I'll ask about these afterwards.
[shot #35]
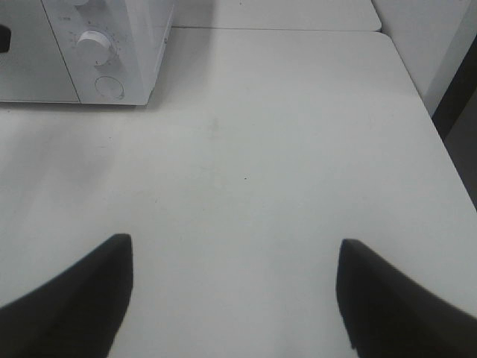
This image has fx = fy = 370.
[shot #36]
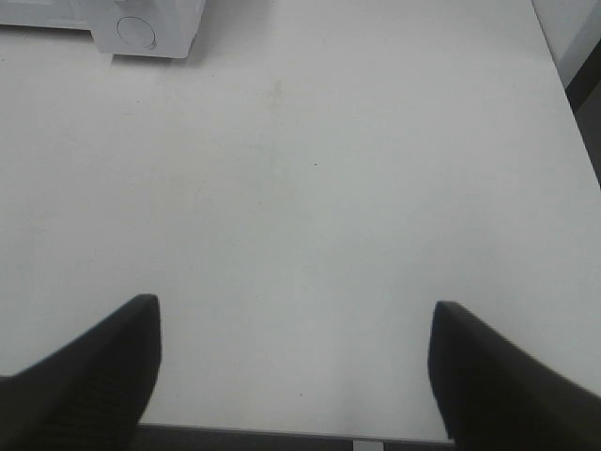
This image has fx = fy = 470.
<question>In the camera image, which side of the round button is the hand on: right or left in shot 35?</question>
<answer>right</answer>
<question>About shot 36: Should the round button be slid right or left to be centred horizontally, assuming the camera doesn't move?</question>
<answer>right</answer>
